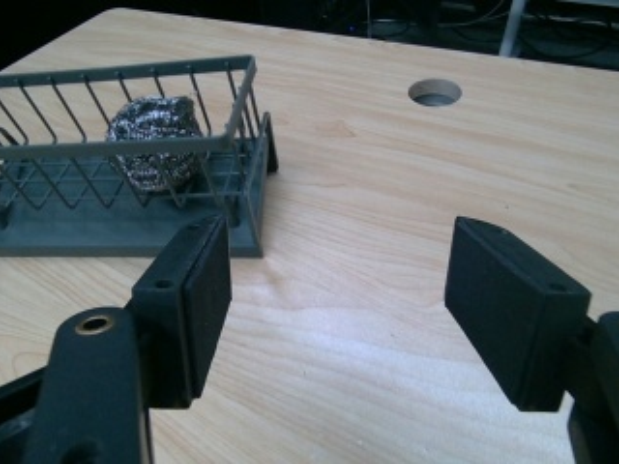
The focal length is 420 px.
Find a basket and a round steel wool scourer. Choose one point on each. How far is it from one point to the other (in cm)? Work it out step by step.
Basket: at (35, 198), depth ~ 32.9 cm
Round steel wool scourer: at (155, 116), depth ~ 25.5 cm
Difference across the image ~ 12.9 cm
Depth difference = 32.9 - 25.5 = 7.4 cm
Straight-line distance = sqrt(difference across the image**2 + depth difference**2) = sqrt(12.9**2 + 7.4**2) = 14.9 cm
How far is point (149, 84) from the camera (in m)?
0.483
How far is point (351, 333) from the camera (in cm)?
25.1
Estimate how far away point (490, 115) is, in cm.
37.1
